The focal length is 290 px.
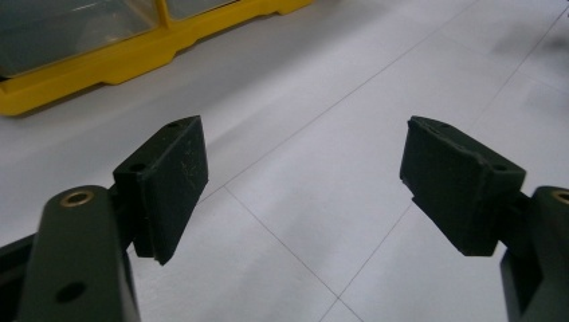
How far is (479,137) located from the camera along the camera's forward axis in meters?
0.233

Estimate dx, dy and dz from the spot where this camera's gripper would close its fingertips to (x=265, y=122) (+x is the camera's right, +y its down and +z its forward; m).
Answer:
(-0.019, -0.024, 0.111)

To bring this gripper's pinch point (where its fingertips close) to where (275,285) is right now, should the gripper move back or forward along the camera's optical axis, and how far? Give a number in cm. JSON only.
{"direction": "forward", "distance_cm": 4.1}

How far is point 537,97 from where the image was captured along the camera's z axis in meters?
0.275

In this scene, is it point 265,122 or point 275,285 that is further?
point 265,122

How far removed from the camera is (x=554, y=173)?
0.217 meters

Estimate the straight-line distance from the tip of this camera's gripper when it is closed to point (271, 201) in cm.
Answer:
7.8

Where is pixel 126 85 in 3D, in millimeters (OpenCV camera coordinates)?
(-126, -61, 231)

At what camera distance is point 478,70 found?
29.3 centimetres

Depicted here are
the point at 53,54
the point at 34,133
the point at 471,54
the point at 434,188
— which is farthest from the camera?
the point at 471,54

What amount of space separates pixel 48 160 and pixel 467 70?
0.361 m

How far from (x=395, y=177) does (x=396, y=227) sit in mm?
38

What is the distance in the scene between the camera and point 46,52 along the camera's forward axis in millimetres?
217

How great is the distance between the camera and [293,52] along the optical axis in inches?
10.98

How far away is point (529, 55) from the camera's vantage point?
321 millimetres

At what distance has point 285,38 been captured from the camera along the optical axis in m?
0.293

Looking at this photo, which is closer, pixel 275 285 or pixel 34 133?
pixel 275 285

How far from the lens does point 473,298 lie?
15.5 cm

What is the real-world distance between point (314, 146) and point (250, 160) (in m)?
0.048

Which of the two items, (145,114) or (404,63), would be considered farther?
(404,63)

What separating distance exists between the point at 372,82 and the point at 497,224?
0.205m

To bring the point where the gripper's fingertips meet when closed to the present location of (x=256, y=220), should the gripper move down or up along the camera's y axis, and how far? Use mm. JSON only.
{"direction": "down", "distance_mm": 39}

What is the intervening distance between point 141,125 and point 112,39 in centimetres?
8.6

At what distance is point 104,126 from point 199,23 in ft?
0.398

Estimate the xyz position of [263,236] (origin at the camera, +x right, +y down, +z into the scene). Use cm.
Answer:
(-1.2, 4.2, 16.4)

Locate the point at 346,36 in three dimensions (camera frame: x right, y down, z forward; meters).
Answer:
(0.066, -0.132, 0.307)

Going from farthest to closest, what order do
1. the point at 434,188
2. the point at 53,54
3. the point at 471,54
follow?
the point at 471,54 > the point at 53,54 > the point at 434,188
